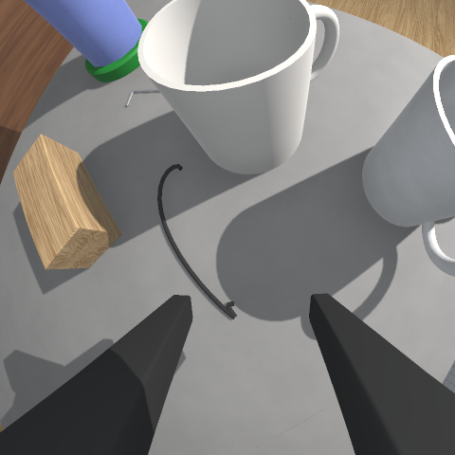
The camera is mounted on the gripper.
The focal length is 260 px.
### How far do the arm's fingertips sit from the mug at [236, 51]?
It's 17.3 cm.

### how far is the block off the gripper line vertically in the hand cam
The block is 3.4 cm up.

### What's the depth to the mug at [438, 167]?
I'd say 9.1 cm.

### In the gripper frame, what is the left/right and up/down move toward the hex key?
Move 11.4 cm left and 14.1 cm up to align with the hex key.

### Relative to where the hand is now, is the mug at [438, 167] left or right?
Going by the photo, right.

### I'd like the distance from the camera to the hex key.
Somewhere near 22.4 cm.

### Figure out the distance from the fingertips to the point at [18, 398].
41.5 cm away.

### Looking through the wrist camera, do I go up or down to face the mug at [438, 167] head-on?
Head up to aim at the mug at [438, 167].

